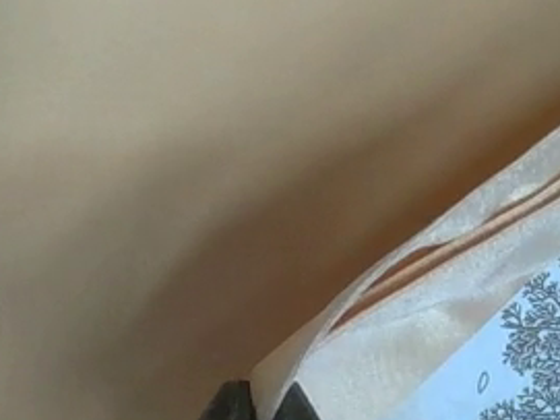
1. Can you tell how far point x=180, y=383 is from the camera?
1: 0.174 m 2: 0.283 m
1
2. What's the camera depth reading for point x=517, y=87?
1: 0.068 m 2: 0.202 m 3: 0.117 m 4: 0.350 m
2
3. what depth is point x=368, y=398 at
1: 0.337 m 2: 0.186 m
2
4. How far back from the lens is point x=75, y=13?
1: 0.168 m 2: 0.027 m 3: 0.050 m 4: 0.091 m
1
